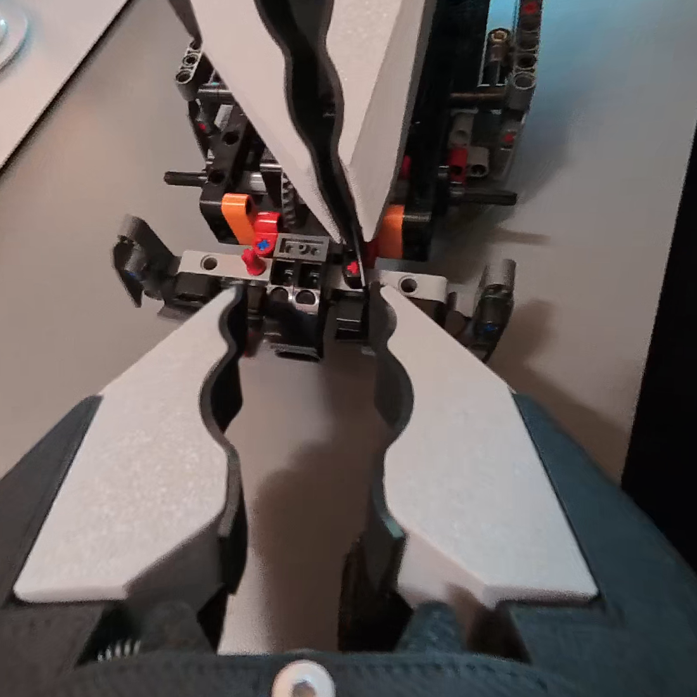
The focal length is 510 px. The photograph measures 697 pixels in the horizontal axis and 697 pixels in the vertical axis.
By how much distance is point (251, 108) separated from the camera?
0.13 meters

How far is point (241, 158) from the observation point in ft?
0.56

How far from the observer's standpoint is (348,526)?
165mm

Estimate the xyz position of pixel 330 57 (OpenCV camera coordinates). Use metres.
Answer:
(-0.005, -0.069, 0.120)

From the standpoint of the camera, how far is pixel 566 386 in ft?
0.58

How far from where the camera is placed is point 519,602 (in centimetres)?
6.4

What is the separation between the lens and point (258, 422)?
18.2 cm

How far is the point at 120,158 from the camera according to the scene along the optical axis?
243 mm

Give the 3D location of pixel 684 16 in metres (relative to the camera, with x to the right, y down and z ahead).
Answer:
(0.149, -0.150, 0.242)

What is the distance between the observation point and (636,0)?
249mm

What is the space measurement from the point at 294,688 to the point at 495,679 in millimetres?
20

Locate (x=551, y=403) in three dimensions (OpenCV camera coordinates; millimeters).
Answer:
(66, 18, 176)

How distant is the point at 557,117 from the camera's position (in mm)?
225
